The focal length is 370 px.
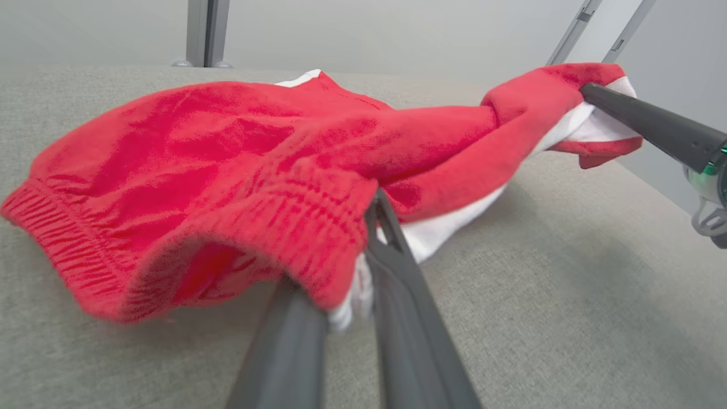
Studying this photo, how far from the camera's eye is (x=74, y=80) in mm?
249

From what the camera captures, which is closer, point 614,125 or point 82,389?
point 82,389

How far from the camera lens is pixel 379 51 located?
772 millimetres

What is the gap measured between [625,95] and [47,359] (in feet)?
1.057

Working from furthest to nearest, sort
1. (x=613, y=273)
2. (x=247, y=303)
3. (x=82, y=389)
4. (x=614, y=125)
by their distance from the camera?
(x=613, y=273)
(x=614, y=125)
(x=247, y=303)
(x=82, y=389)

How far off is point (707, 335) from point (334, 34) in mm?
678

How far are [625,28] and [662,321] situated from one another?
3.621 ft

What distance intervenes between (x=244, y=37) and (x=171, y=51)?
12.3 centimetres

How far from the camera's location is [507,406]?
0.181 meters

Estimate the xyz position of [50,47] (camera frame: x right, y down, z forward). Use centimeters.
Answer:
(-44.5, -22.1, 48.2)

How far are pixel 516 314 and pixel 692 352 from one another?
0.502ft

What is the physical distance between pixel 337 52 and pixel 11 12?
0.506m

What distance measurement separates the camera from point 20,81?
0.752 feet

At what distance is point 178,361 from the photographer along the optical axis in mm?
143

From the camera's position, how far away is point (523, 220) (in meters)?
0.294

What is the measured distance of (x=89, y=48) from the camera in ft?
1.668

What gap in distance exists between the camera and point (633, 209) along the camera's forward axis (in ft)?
1.272

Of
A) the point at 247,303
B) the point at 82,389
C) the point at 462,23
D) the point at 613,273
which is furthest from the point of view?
the point at 462,23

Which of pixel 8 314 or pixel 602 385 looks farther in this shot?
pixel 602 385

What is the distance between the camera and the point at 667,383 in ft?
0.756

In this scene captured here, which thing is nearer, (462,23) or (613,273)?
(613,273)

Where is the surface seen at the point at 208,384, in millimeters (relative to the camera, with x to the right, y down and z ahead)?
(-58, 68, 142)

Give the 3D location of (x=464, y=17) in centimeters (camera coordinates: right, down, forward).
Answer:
(23.6, -43.5, 81.7)
